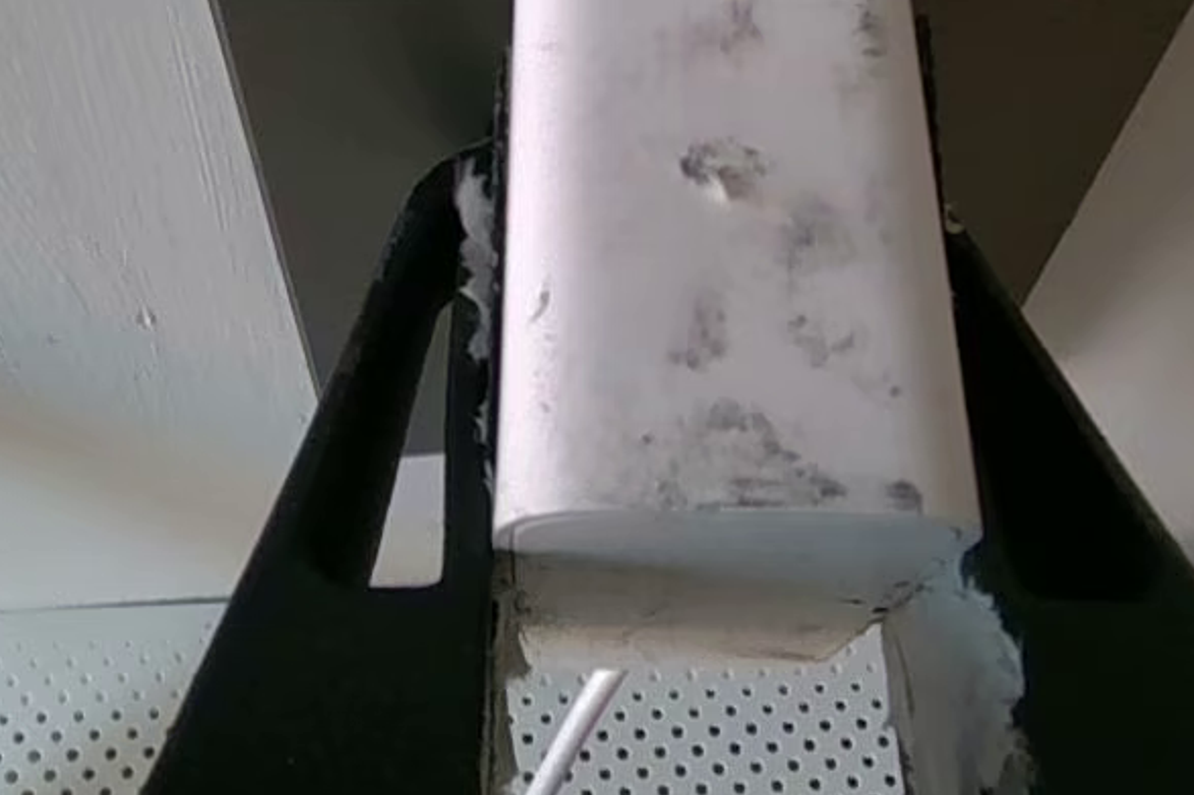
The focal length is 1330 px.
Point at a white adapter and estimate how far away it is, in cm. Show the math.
Pixel: (733, 454)
Endpoints: (502, 275), (946, 281)
Apparent size = sqrt((946 - 502)^2 + (281 - 275)^2) = 444 px
Actual size: about 3.0 cm
Depth = focal length * actual size / apparent size = 1330 * 3.0 / 444 = 9.0 cm
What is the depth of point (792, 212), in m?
0.09
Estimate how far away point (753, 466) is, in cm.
8.4
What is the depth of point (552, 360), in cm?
8.7
